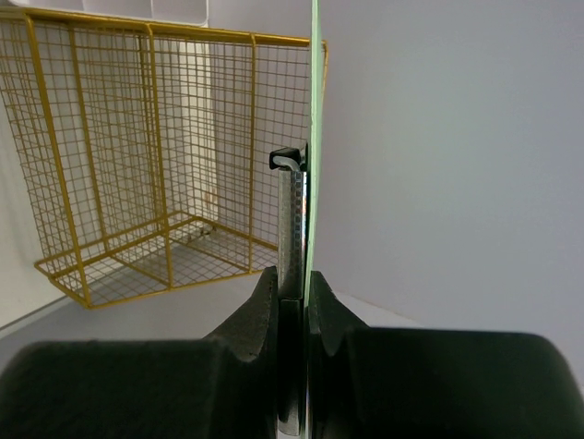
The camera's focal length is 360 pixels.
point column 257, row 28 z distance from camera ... 0.476 m
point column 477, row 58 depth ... 0.358 m
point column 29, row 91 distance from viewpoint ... 0.353 m
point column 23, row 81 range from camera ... 0.347 m
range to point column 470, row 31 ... 0.354 m
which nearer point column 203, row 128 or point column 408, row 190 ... point column 408, row 190
